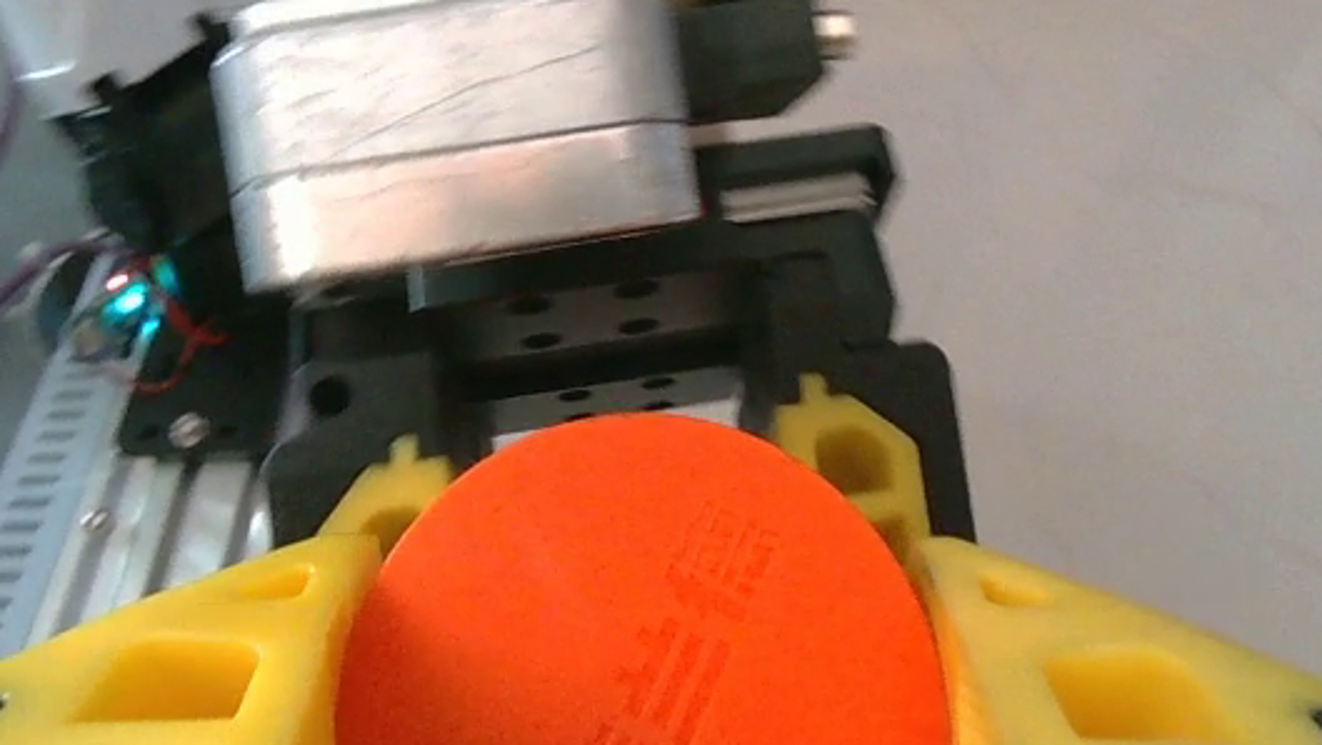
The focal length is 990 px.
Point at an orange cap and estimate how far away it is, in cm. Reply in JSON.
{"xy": [643, 631], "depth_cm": 7.9}
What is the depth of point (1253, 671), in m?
0.069
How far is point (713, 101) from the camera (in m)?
0.095
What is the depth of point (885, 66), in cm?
60.6
